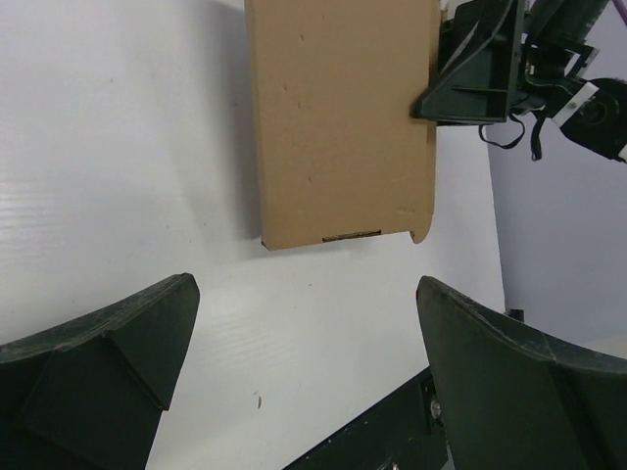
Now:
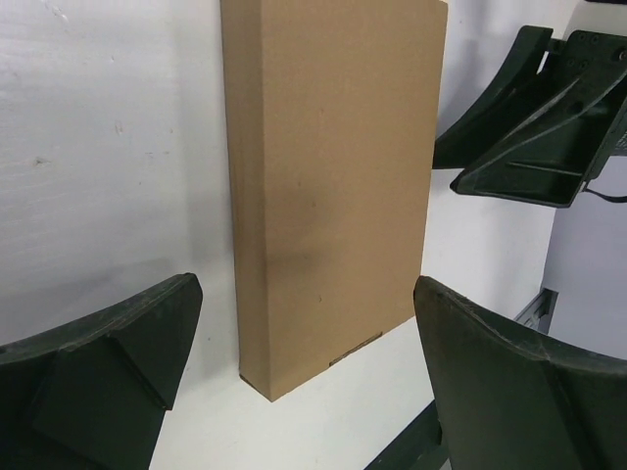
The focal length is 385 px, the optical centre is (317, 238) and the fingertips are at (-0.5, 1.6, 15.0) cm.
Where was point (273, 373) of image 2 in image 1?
[268, 228]
